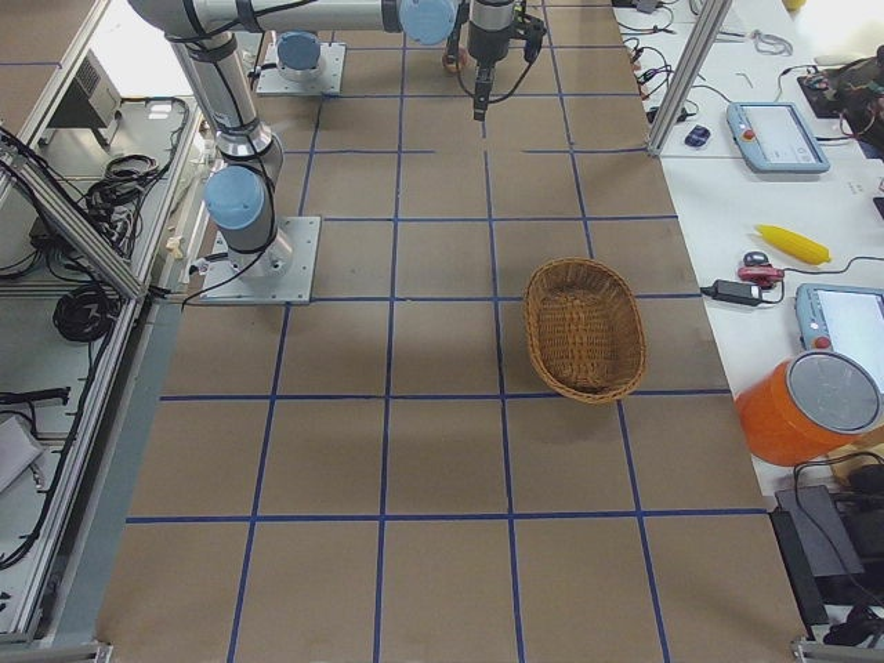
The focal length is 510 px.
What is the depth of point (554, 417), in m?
1.039
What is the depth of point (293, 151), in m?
1.427
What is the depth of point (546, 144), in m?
1.441
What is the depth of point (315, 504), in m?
0.957
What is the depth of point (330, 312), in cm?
116.7
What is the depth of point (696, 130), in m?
1.536
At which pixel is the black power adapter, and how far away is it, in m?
(723, 287), 1.258 m
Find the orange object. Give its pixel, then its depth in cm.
(810, 406), 91.2 cm
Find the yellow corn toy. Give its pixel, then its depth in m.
(788, 243), 1.308 m
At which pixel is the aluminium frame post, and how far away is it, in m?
(707, 32), 1.100 m
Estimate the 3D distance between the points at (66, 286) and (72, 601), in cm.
112.6
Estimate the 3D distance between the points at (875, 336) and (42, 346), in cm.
257.4
